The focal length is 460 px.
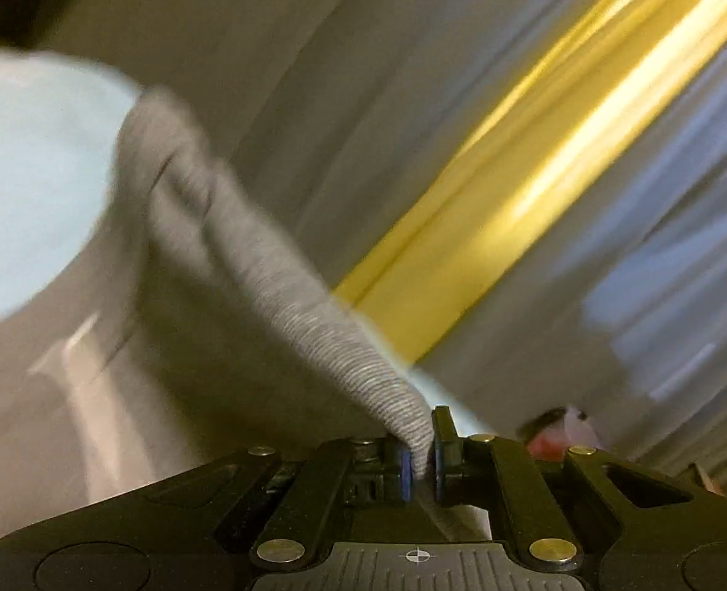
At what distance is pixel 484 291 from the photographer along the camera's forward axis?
1091 millimetres

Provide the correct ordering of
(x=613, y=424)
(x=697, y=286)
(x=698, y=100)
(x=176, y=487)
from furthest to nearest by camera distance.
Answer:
(x=613, y=424) → (x=697, y=286) → (x=698, y=100) → (x=176, y=487)

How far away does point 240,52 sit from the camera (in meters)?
0.976

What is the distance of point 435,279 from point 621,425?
77.7 centimetres

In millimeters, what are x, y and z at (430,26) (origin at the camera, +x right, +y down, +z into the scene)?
(133, -599, 890)

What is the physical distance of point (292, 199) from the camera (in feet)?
3.587

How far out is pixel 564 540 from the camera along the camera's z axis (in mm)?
59

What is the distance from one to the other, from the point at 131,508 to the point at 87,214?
0.887 feet

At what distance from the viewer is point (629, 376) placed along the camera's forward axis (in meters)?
1.179

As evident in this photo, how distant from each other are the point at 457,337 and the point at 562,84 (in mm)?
681

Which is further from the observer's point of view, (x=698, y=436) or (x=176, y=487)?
(x=698, y=436)

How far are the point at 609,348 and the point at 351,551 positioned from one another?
1.289 metres

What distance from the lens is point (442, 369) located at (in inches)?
47.08

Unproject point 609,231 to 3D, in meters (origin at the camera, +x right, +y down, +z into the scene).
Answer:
(0.577, -0.156, 0.967)

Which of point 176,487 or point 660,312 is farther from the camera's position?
point 660,312

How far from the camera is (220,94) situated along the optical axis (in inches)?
40.53

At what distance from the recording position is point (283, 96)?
1016 mm

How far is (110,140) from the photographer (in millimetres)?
337

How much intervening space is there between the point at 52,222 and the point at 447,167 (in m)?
0.935

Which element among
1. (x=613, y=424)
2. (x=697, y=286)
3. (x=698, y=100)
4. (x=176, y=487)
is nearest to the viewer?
(x=176, y=487)

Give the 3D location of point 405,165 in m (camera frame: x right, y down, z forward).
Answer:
(0.094, -0.304, 1.039)

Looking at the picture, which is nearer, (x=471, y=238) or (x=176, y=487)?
(x=176, y=487)

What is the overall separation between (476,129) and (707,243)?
2.260 ft
